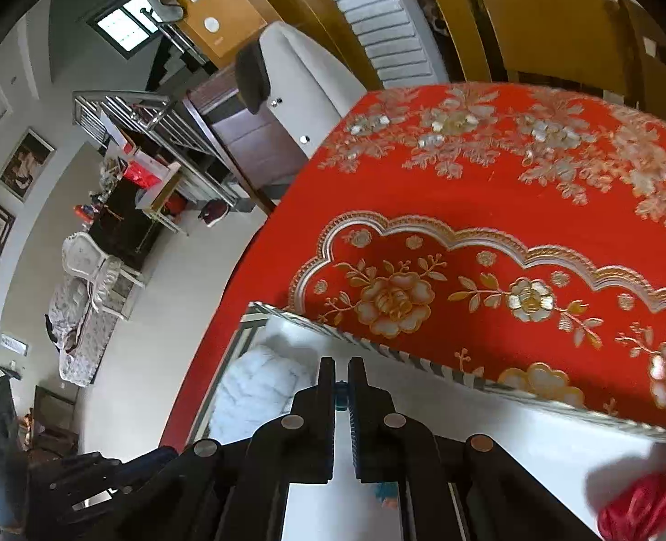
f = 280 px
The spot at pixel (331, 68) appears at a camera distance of 50.3 centimeters.
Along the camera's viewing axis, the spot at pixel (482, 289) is 14.8 centimeters out.
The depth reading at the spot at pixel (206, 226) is 214.7 centimeters.
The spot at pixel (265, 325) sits 18.9 centimeters from the camera.
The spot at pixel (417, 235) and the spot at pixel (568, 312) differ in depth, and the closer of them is the spot at pixel (568, 312).
